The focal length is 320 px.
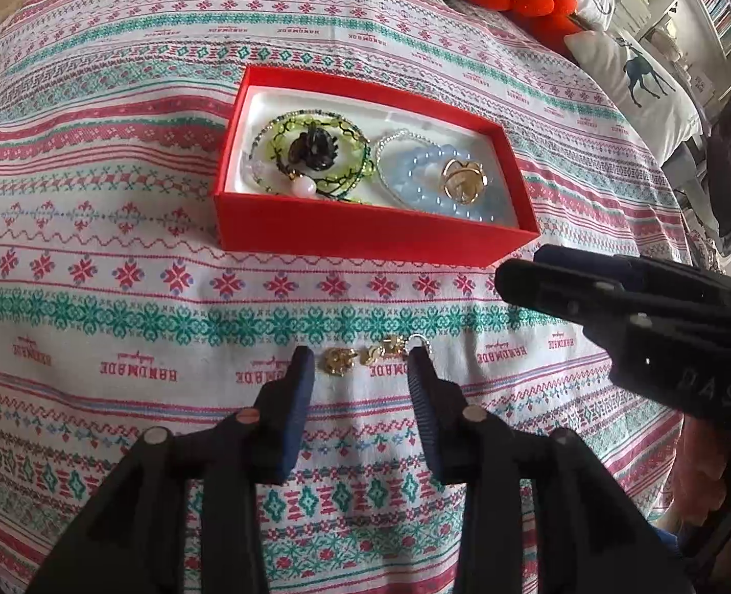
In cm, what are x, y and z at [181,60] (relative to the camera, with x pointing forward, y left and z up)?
(15.8, 14.1, 17.9)

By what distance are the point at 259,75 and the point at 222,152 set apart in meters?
0.068

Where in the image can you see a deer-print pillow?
[637,87]

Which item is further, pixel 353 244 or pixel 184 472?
pixel 353 244

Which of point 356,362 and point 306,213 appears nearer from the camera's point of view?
point 306,213

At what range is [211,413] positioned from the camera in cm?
12.8

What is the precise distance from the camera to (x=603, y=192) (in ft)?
1.068

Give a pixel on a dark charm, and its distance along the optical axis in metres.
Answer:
(315, 153), 0.139 metres

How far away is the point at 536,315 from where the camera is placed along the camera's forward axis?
21.1 cm

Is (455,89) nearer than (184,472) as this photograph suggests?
No

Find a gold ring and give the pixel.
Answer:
(465, 177)

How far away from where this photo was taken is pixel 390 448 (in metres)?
0.149

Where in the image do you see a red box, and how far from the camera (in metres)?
[373, 235], 0.155 metres

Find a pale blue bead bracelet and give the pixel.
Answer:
(418, 175)

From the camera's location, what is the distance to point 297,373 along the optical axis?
102 millimetres

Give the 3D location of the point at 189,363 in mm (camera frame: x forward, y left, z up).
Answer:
(131, 84, -33)

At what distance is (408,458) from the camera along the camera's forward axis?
0.493ft

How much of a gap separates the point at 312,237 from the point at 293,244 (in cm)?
1.2

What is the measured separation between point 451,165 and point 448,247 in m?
0.050

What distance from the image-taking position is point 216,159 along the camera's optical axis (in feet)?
0.540

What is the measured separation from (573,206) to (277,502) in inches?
14.47

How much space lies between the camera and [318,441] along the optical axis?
14.4 centimetres
